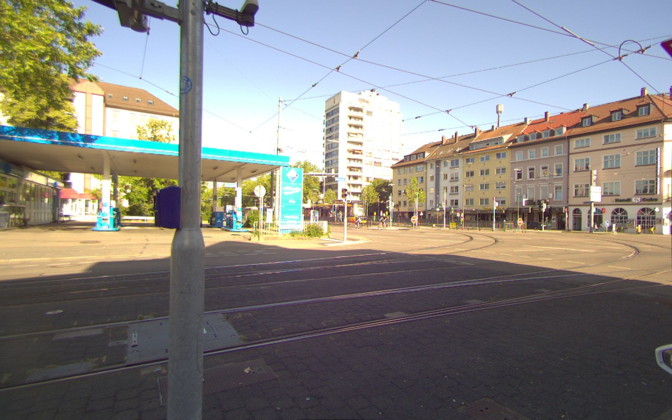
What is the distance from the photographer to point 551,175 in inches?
2241

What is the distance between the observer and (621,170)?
48.7m

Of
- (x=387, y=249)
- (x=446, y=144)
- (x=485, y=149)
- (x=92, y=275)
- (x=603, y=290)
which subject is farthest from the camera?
(x=446, y=144)

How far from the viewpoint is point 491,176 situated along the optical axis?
66.4 meters

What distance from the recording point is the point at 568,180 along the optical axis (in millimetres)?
54575

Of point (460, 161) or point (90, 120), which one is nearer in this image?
point (90, 120)

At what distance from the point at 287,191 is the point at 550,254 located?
518 inches

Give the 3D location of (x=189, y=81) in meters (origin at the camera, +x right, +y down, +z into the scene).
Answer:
(-0.73, -0.61, 1.68)

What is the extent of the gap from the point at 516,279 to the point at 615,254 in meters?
8.25

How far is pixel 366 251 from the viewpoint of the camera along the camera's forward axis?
1249cm

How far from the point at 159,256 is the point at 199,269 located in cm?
367

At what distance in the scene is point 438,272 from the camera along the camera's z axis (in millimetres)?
7947

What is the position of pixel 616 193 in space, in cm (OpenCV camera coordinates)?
(3962, -264, 4906)

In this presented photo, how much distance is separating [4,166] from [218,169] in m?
13.2

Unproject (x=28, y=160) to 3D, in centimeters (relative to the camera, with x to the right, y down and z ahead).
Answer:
(-2273, -370, 2527)

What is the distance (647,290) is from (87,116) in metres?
60.2

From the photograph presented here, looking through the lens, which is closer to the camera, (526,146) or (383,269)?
(383,269)

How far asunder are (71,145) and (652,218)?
62.5 metres

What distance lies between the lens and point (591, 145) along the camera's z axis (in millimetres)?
51868

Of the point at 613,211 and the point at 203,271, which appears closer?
the point at 203,271

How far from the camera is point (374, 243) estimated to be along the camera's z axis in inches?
646

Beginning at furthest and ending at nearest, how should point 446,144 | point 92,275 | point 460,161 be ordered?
point 446,144 → point 460,161 → point 92,275

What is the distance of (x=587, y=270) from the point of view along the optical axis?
8.68 meters
